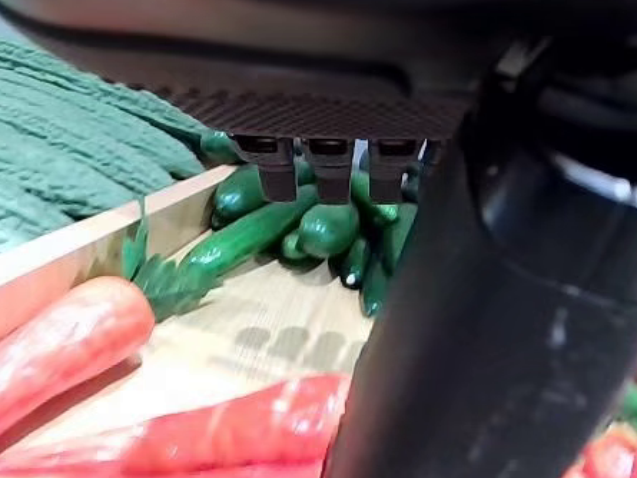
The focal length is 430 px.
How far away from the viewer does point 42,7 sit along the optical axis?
55 millimetres

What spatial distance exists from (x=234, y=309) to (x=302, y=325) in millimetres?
48

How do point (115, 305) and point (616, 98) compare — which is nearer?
point (616, 98)

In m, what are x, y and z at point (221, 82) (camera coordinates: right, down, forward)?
(-0.013, -0.022, 0.064)

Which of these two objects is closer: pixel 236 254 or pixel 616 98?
pixel 616 98

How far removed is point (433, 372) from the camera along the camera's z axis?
2.51 inches

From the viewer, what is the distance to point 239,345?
26.3 cm

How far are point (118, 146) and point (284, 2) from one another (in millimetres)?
398

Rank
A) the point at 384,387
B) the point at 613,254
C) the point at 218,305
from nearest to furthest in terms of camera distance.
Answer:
1. the point at 613,254
2. the point at 384,387
3. the point at 218,305

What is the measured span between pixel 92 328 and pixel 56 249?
0.042 m

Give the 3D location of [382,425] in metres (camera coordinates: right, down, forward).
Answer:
(0.011, 0.032, 0.074)

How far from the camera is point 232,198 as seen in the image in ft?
1.239

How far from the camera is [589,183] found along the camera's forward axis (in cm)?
4.7

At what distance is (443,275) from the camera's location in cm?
6.0

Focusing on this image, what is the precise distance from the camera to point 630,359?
0.177 feet

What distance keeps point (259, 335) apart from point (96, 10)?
24.0cm

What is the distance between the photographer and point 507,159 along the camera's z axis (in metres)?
0.052

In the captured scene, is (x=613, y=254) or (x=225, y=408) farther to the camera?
(x=225, y=408)

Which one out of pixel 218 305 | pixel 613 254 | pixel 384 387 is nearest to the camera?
pixel 613 254

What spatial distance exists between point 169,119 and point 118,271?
0.266 meters

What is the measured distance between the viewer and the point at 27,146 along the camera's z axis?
1.051 feet

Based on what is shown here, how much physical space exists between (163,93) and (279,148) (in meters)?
0.067

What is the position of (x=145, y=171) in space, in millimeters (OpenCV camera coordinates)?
(-149, -59, 401)
